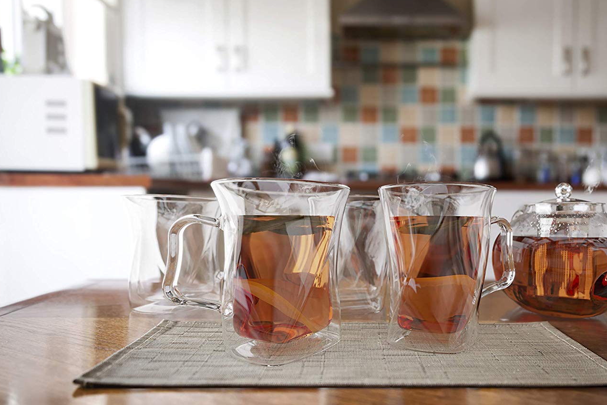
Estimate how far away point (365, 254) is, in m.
0.580
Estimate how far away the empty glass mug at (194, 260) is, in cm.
60.2
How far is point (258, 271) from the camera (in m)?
0.419
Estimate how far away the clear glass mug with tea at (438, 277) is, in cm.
44.6
